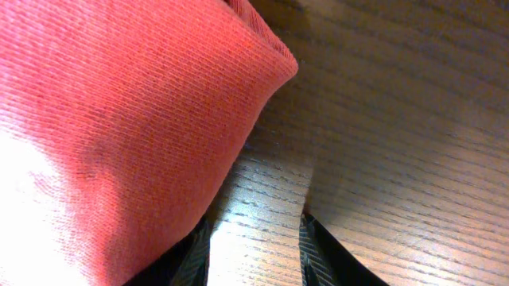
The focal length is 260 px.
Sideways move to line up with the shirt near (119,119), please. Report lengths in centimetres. Left: 3 centimetres
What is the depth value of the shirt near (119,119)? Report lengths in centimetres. 6 centimetres
